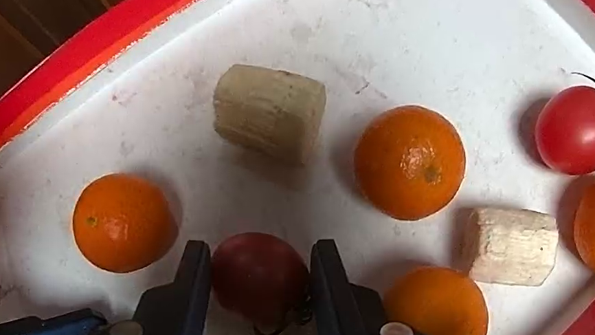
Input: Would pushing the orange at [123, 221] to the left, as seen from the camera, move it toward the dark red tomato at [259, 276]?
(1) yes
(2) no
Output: (2)
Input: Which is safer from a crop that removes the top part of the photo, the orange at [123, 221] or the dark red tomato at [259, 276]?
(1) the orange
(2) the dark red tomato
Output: (2)
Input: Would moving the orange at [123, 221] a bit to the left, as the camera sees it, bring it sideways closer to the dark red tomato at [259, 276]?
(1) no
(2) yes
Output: (1)
